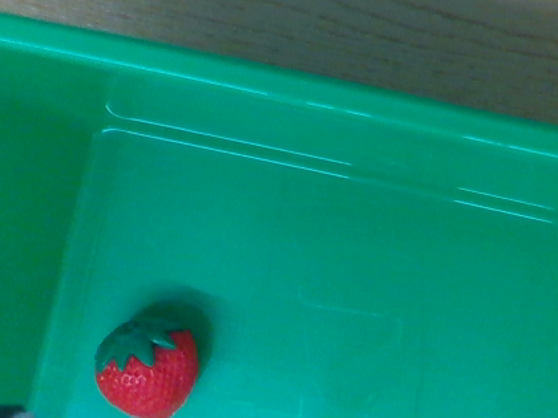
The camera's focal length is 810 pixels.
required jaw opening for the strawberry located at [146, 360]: 4.5 centimetres.
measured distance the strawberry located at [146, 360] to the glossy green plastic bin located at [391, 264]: 12.2 centimetres.
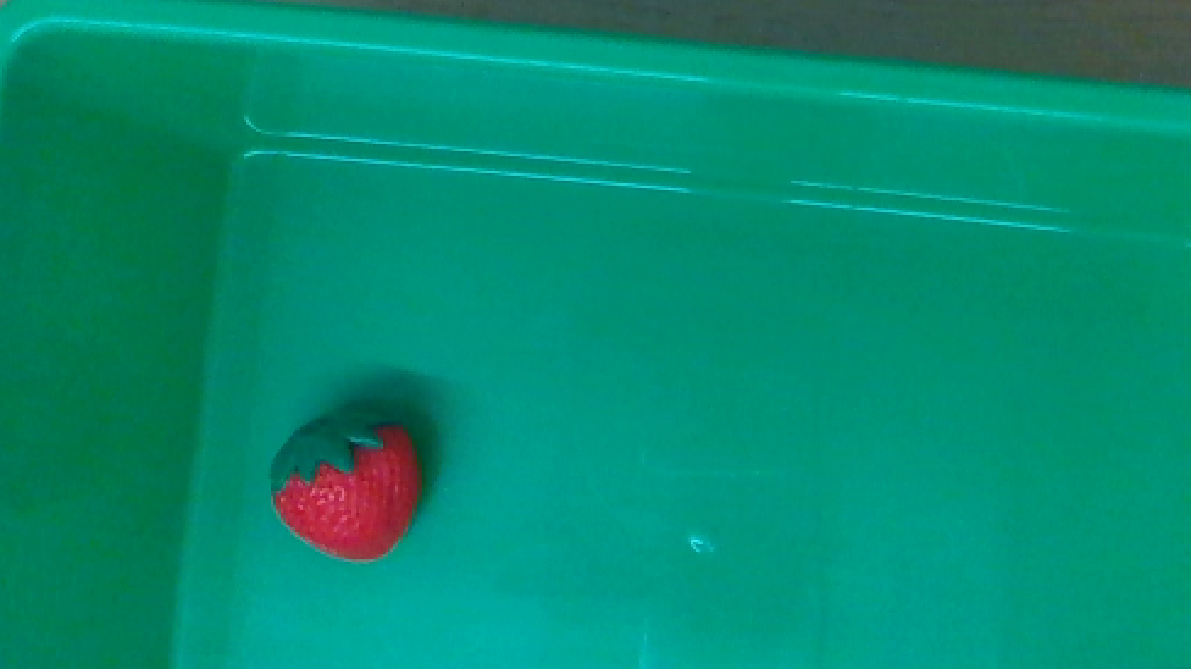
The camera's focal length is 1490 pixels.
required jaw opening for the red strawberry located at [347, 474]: 4.6 centimetres.
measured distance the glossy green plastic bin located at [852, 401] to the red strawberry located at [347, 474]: 16.5 centimetres.
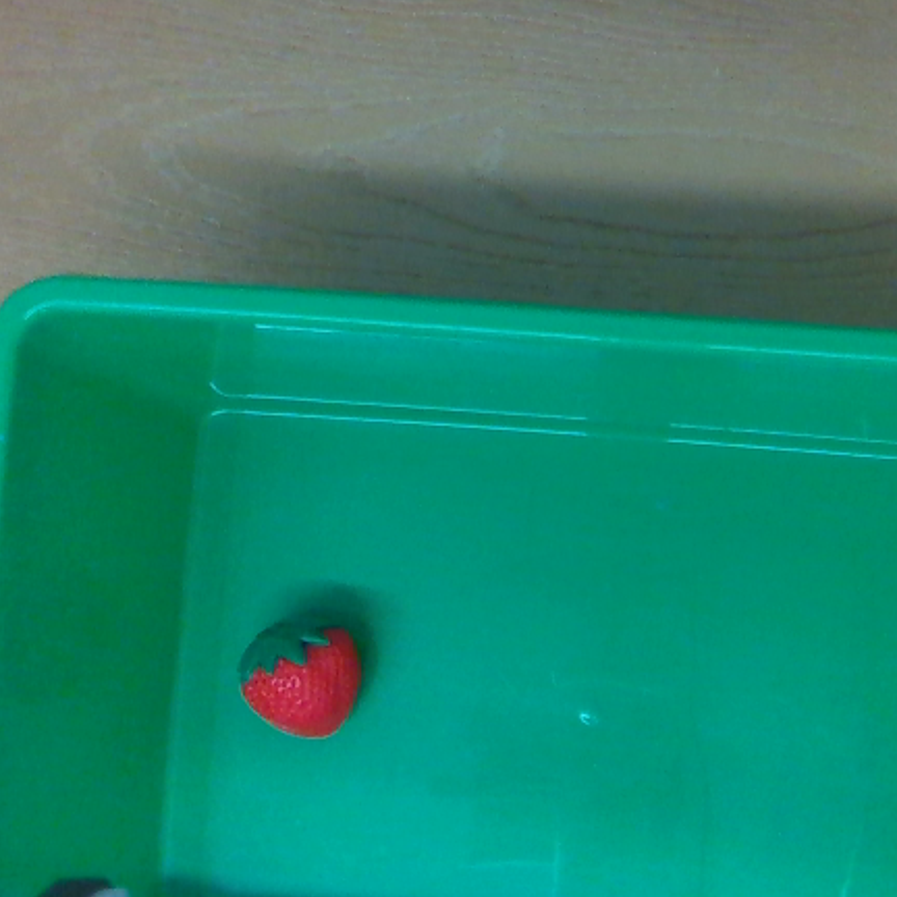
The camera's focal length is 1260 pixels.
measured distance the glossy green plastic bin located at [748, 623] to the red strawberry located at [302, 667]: 18.0 centimetres.
